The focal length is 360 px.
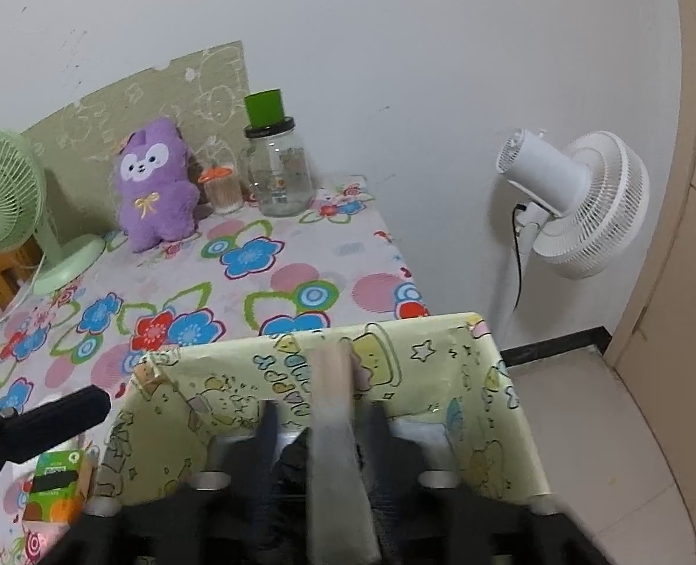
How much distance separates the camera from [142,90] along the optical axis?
1.602 ft

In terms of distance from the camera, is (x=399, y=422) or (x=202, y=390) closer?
(x=202, y=390)

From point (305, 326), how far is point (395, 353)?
15.7 centimetres

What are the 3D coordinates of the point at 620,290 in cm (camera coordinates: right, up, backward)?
(92.6, 0.4, -96.0)

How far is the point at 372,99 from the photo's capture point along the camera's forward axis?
576 mm

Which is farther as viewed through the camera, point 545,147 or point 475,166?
point 475,166

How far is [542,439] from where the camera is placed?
2.973ft

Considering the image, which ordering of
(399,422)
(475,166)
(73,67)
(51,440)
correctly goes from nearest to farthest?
(51,440) < (399,422) < (73,67) < (475,166)

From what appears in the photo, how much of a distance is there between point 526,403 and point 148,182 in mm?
1167

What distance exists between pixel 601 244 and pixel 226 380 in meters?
0.549

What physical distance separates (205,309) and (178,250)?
0.570 feet

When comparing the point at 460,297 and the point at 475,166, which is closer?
the point at 475,166

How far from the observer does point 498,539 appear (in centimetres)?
5.8

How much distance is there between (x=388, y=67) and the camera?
1.779 feet

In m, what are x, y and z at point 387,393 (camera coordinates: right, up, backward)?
(0.024, -0.066, -0.205)

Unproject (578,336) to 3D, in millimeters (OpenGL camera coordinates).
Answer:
(823, -168, -1080)

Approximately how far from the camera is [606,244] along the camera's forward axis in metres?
0.452

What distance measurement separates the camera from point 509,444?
0.132 meters

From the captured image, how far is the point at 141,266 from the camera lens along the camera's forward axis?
1.551 ft

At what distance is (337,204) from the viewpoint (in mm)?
536

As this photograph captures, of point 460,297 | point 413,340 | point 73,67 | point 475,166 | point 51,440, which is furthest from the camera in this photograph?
point 460,297

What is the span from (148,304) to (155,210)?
0.571 ft

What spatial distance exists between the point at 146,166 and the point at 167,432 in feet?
1.514
